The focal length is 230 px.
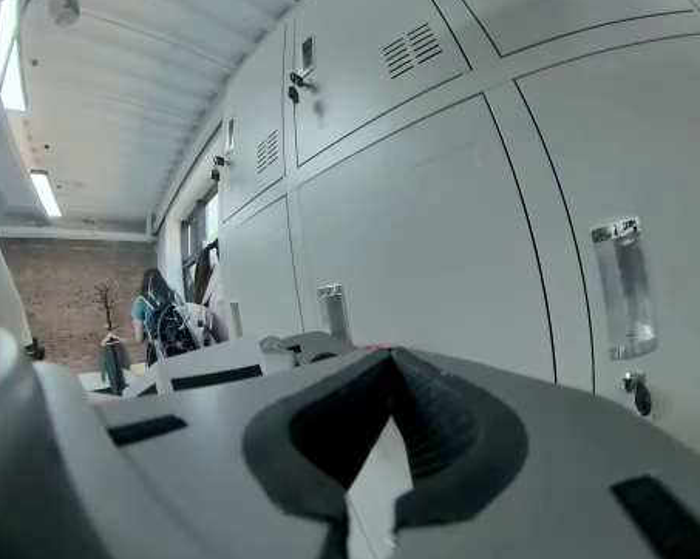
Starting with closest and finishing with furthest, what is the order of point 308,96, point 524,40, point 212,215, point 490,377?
point 490,377, point 524,40, point 308,96, point 212,215

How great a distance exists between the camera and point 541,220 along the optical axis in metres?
0.136

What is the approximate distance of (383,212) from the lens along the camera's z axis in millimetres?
227

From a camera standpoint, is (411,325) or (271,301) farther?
(271,301)

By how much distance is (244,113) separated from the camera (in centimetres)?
43.3

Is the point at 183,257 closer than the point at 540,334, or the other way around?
the point at 540,334

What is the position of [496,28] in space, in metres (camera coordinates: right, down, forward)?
(0.134, -0.240, 0.117)

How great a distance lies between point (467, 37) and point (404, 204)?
0.633 feet

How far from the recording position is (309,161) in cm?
29.5

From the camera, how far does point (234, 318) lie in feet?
1.589

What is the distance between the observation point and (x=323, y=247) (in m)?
0.289

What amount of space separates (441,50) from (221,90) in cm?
201.2

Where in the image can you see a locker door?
[422,230]

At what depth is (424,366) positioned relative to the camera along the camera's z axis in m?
0.089

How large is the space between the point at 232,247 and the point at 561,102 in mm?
551

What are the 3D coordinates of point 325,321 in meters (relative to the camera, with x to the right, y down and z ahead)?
(-0.031, 0.053, 0.299)

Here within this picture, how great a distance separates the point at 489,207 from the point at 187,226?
400.8 centimetres

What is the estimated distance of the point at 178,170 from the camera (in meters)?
2.078
